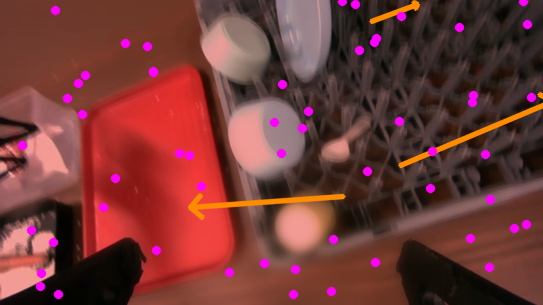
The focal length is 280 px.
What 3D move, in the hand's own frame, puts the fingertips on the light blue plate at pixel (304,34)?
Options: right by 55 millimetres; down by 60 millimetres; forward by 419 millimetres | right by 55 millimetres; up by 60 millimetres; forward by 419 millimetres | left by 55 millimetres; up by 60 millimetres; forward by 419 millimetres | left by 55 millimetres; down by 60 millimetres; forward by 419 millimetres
right by 55 millimetres; up by 60 millimetres; forward by 419 millimetres
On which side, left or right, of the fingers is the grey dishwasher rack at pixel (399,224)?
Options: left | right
right
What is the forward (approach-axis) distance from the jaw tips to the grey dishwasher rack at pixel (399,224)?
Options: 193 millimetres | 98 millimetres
193 millimetres
